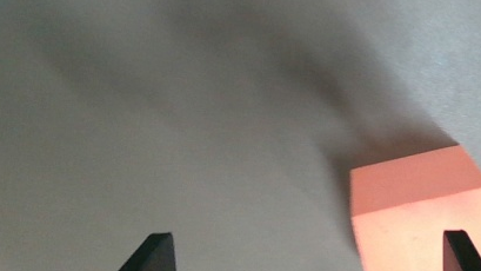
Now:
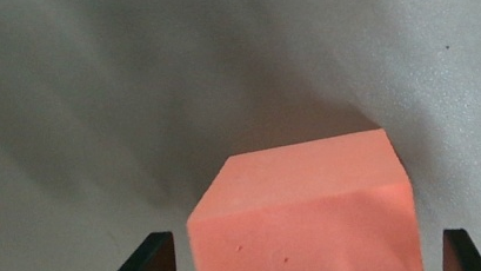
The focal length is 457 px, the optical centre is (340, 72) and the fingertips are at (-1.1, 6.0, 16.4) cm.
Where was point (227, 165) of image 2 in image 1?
[354, 176]
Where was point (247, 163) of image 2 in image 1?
[369, 174]
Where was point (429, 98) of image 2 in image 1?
out of view
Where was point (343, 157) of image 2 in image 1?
[439, 169]
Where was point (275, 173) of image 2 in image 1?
[393, 181]
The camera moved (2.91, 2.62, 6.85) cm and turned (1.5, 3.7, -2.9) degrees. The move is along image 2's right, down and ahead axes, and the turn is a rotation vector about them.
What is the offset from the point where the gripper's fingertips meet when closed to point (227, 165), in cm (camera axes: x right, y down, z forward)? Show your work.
Same point in image 1: (354, 176)
Lens distortion: small
Corrected for the turn = (354, 176) rotated by (-1.5, -3.7, 2.9) degrees = (319, 189)
Parallax in x = 319 - 227 = 92 px
Pixels from centre = 319 - 340 = -21 px
Depth = (focal length * move right - pixels from centre * move ahead) / parallax = (457 * 2.91 - (-21) * 6.85) / 92 = (1329.87 - (-143.85)) / 92 = 1473.72 / 92 = 16.0 cm
Right of the camera = (x - centre x) * depth / focal length = (227 - 340) * 16.0 / 457 = -4.0 cm
Down from the camera = (y - centre y) * depth / focal length = (165 - 72) * 16.0 / 457 = 3.3 cm
From the fingertips = (right, down, depth) - fingertips = (-4.0, 3.3, 16.0) - (-1.1, 6.0, 16.4) = (-2.9, -2.7, -0.4) cm
Would the fingertips close on that exact spot? no
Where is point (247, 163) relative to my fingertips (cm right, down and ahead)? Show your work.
Same point in image 1: (369, 174)
Lens distortion: small
Corrected for the turn = (369, 174) rotated by (-1.5, -3.7, 2.9) degrees = (334, 187)
Parallax in x = 334 - 247 = 87 px
Pixels from centre = 334 - 340 = -6 px
Depth = (focal length * move right - pixels from centre * move ahead) / parallax = (457 * 2.91 - (-6) * 6.85) / 87 = (1329.87 - (-41.1)) / 87 = 1370.97 / 87 = 15.8 cm
Right of the camera = (x - centre x) * depth / focal length = (247 - 340) * 15.8 / 457 = -3.2 cm
Down from the camera = (y - centre y) * depth / focal length = (163 - 72) * 15.8 / 457 = 3.1 cm
From the fingertips = (right, down, depth) - fingertips = (-3.2, 3.1, 15.8) - (-1.1, 6.0, 16.4) = (-2.1, -2.9, -0.6) cm
Would the fingertips close on that exact spot? no
